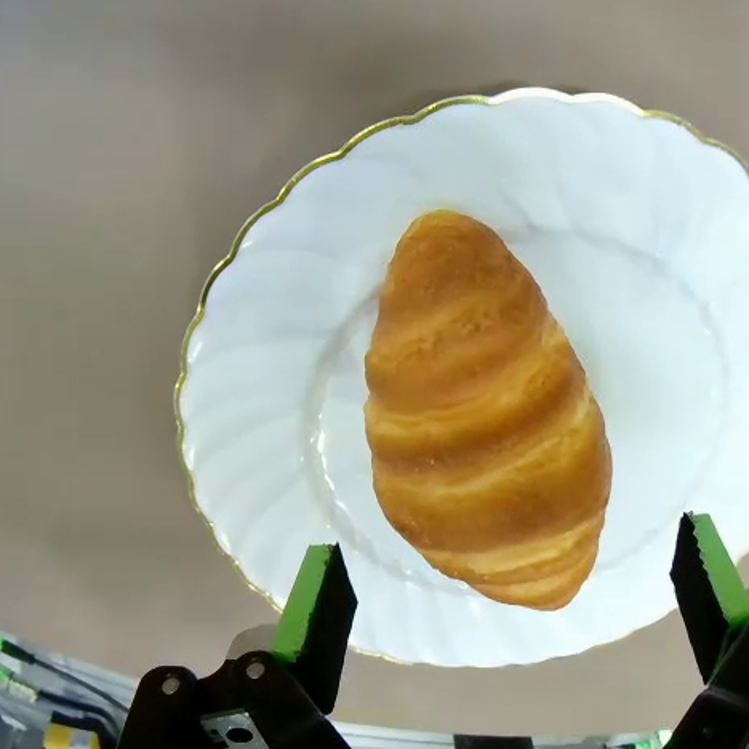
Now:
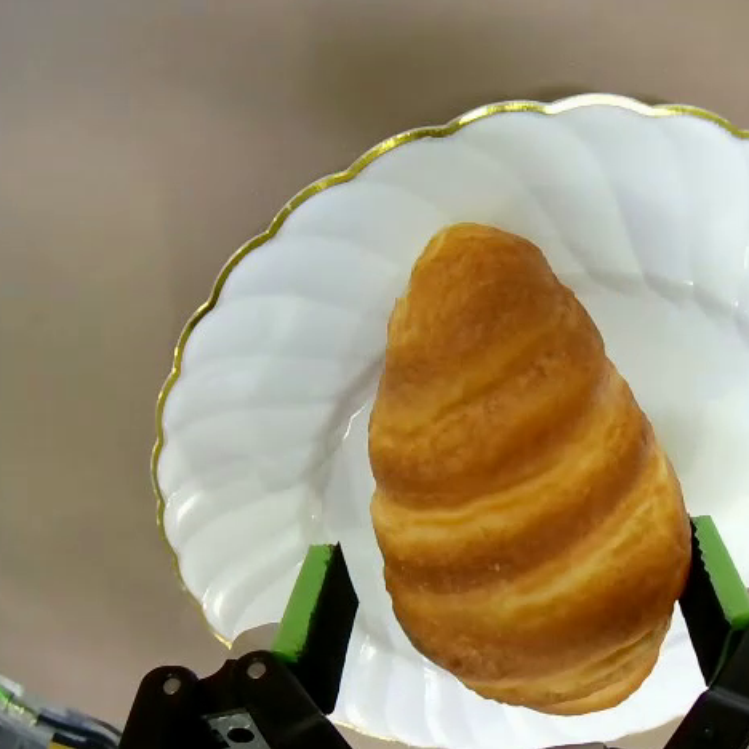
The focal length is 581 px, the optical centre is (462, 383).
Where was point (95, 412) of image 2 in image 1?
[121, 358]
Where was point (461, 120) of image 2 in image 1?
[426, 110]
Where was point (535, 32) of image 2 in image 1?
[483, 40]
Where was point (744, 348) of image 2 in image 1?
[660, 285]
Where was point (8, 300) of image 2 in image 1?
[45, 265]
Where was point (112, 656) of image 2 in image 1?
[124, 597]
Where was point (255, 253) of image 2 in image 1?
[267, 216]
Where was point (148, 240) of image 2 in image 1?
[174, 210]
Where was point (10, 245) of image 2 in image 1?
[49, 218]
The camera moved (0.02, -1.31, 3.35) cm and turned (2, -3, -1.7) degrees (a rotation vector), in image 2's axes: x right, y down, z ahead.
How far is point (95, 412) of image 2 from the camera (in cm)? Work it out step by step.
Same point in image 1: (121, 358)
Lens distortion: too large to triangulate
Depth ≈ 13.9 cm
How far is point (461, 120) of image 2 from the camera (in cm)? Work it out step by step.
Same point in image 1: (426, 110)
Lens distortion: too large to triangulate
Depth ≈ 10.0 cm
